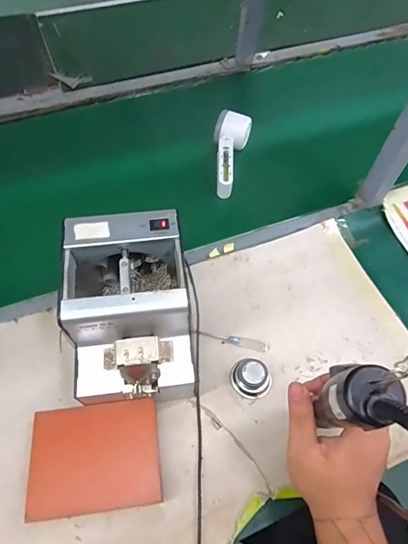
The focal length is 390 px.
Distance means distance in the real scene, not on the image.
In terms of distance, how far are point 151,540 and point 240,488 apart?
0.103m

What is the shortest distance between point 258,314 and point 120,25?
33.04 inches

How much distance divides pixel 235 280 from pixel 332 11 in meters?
1.099

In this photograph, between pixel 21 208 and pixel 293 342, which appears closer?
pixel 293 342

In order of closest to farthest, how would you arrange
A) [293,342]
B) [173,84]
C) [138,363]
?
[138,363] < [293,342] < [173,84]

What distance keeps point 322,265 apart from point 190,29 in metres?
0.806

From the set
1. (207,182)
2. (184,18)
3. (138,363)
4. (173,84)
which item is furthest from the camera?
(184,18)

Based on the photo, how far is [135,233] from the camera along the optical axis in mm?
408

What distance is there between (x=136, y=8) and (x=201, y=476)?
3.438ft

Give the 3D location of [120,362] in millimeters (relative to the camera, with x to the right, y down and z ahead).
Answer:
(-83, 90, 387)

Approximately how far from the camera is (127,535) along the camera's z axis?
396 millimetres

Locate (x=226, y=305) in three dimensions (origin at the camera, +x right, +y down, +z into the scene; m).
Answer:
(0.031, 0.047, 0.540)

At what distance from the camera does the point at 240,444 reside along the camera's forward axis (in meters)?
0.440

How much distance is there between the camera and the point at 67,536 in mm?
395

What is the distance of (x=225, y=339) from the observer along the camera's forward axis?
0.514 m

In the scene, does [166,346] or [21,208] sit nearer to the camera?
[166,346]

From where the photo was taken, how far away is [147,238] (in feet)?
1.332

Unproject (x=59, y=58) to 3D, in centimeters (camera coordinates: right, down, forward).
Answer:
(-33.5, -49.7, 89.9)

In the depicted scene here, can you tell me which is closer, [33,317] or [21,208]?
[33,317]

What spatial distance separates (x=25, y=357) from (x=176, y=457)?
22.2cm

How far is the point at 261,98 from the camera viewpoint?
0.831 metres

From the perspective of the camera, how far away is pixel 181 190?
0.729m

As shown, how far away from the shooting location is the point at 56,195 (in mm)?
630
